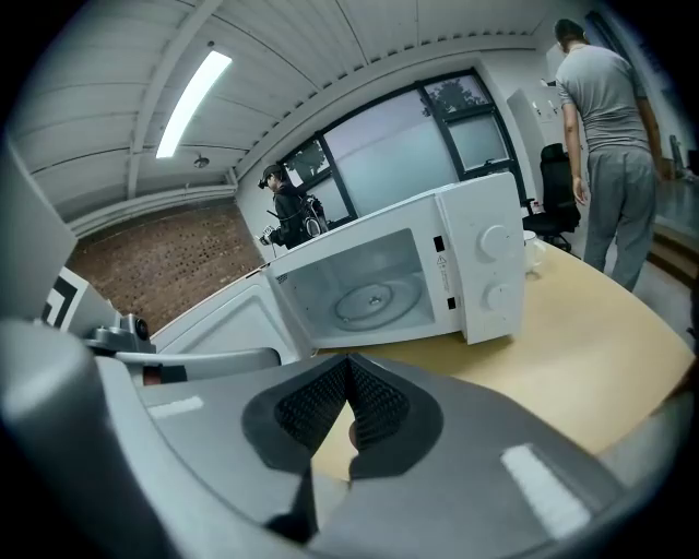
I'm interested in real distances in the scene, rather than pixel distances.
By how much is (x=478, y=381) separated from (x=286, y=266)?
14.13 inches

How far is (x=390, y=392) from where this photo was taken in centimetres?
6.5

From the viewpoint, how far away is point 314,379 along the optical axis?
7.1 cm

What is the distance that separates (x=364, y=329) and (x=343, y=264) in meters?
0.251

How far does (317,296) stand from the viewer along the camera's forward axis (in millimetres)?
466

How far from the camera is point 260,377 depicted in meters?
0.065

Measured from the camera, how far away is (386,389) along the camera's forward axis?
68mm

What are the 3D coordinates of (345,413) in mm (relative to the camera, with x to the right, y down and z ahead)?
(-6, 214, 211)

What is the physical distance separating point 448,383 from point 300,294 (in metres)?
0.373

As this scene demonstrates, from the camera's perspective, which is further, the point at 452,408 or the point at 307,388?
the point at 307,388

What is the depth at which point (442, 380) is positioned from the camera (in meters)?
0.065

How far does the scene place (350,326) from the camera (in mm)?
353

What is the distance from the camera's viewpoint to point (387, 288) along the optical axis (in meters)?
0.441

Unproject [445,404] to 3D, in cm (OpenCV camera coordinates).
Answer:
(3.7, 5.0, 4.9)

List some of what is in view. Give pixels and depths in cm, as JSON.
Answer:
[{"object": "plate", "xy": [372, 297], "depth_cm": 43.1}]

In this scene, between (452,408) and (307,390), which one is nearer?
(452,408)

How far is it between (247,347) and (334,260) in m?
0.357
